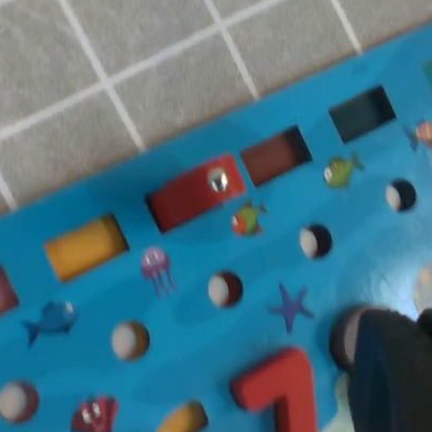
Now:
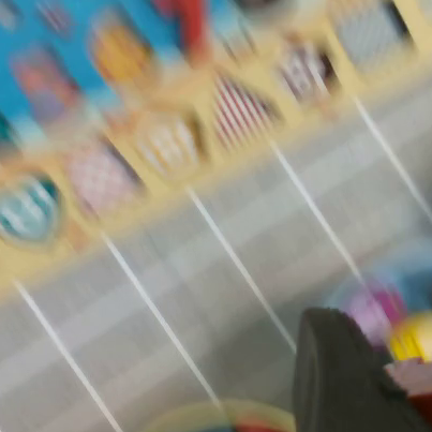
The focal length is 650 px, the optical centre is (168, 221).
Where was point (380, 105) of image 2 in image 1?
out of view
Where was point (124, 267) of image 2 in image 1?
out of view
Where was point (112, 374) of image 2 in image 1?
out of view
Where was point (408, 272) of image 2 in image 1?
out of view
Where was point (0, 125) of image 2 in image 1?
out of view
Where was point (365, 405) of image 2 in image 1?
on the gripper
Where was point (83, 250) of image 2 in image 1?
out of view
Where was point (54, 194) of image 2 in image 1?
out of view
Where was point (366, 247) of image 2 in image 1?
out of view
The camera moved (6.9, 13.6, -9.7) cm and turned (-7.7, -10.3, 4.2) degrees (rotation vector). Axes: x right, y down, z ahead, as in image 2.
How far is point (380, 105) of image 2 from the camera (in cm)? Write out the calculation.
Match in image 1: out of view, so can't triangulate
Estimated depth ≈ 33.8 cm
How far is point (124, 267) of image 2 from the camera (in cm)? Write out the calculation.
Match in image 1: out of view, so can't triangulate
Estimated depth ≈ 32.9 cm
